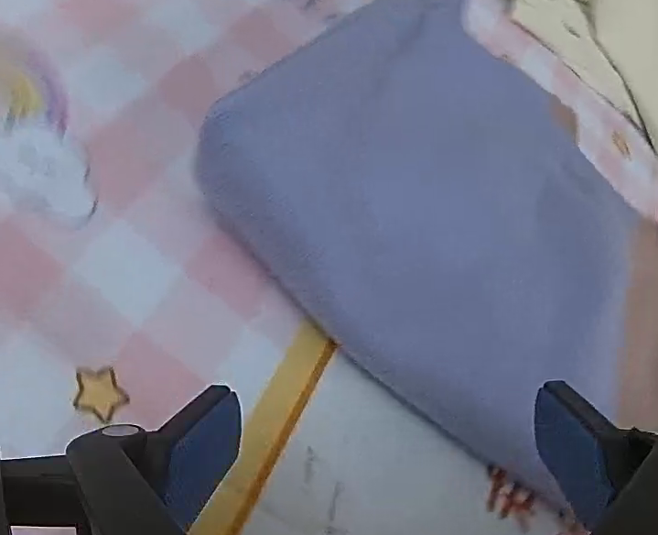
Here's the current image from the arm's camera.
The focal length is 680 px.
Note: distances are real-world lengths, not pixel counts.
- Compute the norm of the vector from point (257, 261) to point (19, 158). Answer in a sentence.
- The distance is about 3.2 inches.
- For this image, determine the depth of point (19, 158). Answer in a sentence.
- That's 7.4 inches.
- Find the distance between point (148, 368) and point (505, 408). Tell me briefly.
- Roughly 4.6 inches in a straight line.
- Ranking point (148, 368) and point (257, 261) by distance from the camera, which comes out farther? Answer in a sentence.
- My answer is point (257, 261).
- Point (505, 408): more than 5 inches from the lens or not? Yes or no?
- Yes.
